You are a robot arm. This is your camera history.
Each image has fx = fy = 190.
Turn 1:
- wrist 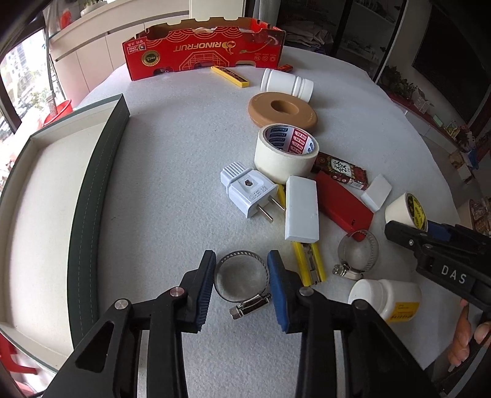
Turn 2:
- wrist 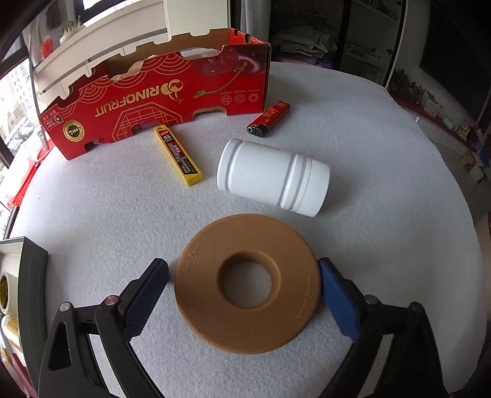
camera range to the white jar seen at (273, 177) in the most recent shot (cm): 10.4
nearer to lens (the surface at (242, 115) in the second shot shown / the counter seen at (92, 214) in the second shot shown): counter seen at (92, 214) in the second shot shown
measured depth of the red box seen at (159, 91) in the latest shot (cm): 15.1
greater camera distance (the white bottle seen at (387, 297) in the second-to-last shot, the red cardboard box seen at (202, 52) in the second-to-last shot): red cardboard box
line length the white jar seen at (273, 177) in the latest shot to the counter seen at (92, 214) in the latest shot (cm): 15.9
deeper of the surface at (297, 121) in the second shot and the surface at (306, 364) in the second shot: surface at (297, 121) in the second shot
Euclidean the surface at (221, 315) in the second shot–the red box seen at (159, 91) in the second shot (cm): 19.9
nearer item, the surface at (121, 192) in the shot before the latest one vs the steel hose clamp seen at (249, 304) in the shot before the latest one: steel hose clamp seen at (249, 304) in the shot before the latest one
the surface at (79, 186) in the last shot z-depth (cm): 15.1
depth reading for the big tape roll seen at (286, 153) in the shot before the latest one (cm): 12.9
